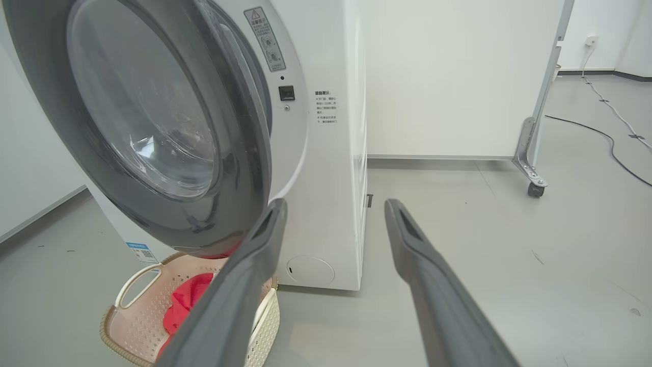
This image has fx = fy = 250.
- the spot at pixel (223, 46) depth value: 20.4 centimeters
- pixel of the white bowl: not found
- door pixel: (239, 168)
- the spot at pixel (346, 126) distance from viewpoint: 35.6 centimeters
